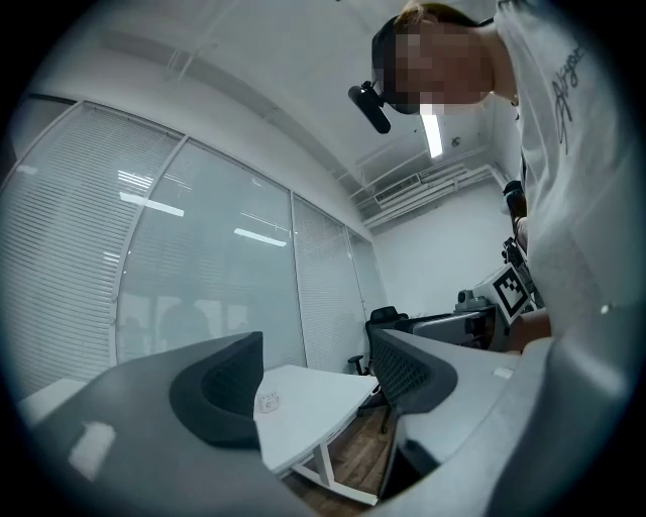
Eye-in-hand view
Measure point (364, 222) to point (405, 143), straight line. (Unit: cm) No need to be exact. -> 159 centimeters
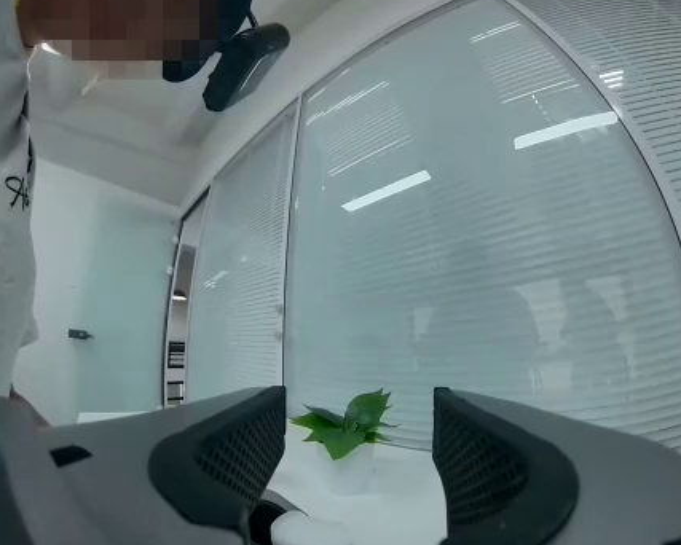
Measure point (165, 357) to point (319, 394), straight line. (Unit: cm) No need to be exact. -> 209 centimeters
